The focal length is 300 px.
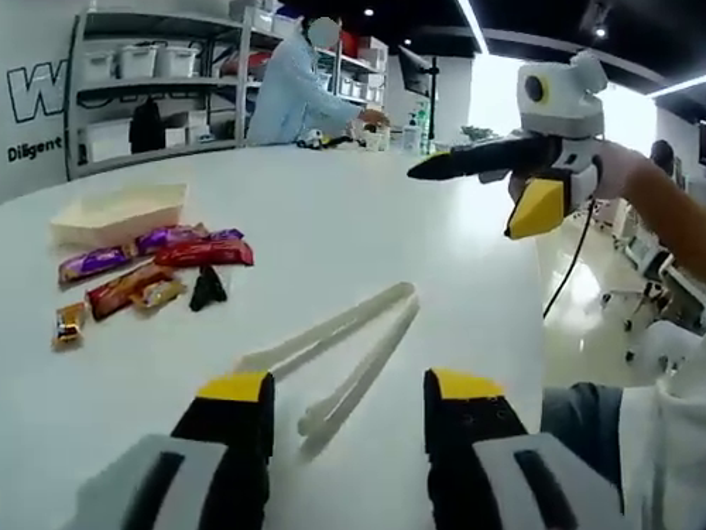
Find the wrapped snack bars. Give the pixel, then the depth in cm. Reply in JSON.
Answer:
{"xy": [151, 267], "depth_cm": 20.5}

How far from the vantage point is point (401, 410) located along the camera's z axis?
0.439ft

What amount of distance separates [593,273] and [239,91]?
11.581 feet

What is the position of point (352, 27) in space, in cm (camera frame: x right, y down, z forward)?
(1.3, -396.4, 384.1)

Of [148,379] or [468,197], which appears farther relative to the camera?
[468,197]

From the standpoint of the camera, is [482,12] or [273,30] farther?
[482,12]

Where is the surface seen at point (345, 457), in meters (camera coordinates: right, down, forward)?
(-0.003, 0.083, 0.109)

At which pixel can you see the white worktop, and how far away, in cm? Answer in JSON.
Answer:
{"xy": [356, 207], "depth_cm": 44.6}

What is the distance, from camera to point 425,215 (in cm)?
43.5

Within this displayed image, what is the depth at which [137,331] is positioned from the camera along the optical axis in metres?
0.16

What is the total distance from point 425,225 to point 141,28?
9.653ft

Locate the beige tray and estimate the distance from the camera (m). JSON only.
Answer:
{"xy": [119, 212], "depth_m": 0.338}

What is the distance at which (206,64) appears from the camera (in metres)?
2.35

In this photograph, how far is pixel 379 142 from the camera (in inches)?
55.87

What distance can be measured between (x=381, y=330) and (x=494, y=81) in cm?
558.4

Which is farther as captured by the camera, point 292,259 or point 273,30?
point 273,30

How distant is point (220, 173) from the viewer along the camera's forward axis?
65.9cm

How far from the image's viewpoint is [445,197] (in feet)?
1.84

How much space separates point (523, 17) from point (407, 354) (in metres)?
4.89

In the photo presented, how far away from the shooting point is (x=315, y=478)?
0.10 m
